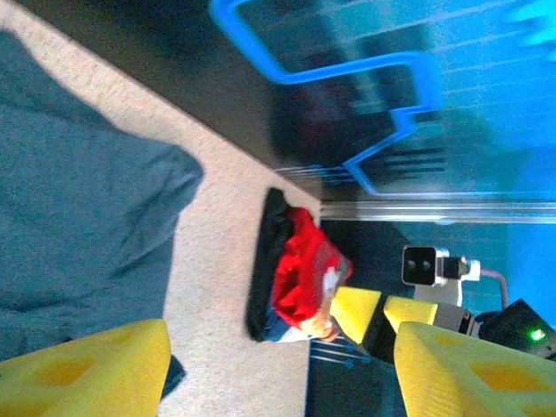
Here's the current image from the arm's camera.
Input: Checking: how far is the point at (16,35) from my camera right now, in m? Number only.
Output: 0.273
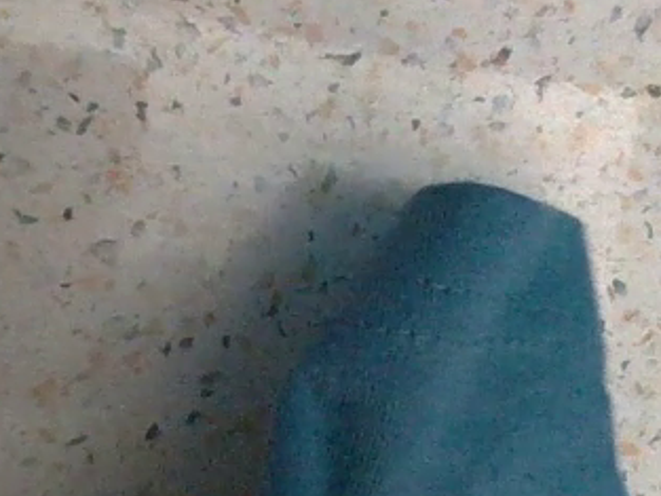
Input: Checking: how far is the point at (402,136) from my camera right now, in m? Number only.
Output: 0.121
